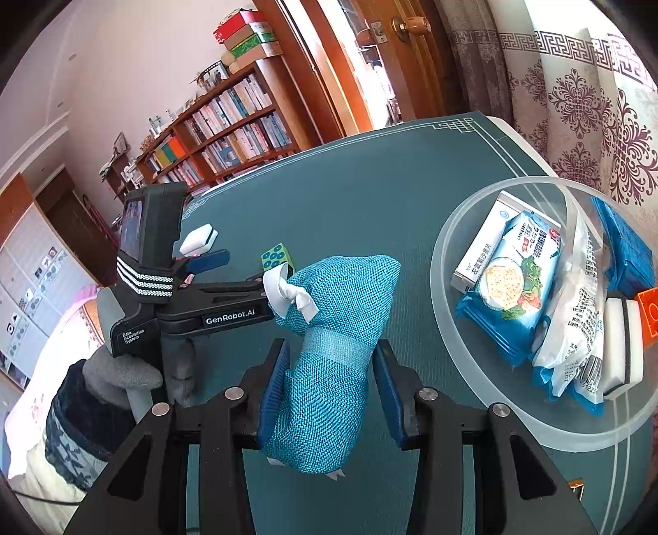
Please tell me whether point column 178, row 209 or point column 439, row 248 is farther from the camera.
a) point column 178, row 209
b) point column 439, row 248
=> b) point column 439, row 248
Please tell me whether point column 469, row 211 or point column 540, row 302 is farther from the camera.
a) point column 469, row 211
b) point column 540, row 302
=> a) point column 469, row 211
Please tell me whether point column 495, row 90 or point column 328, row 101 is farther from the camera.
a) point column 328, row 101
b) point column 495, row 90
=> a) point column 328, row 101
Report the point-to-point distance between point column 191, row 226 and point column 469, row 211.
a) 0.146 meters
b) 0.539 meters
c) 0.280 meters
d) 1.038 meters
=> b) 0.539 meters
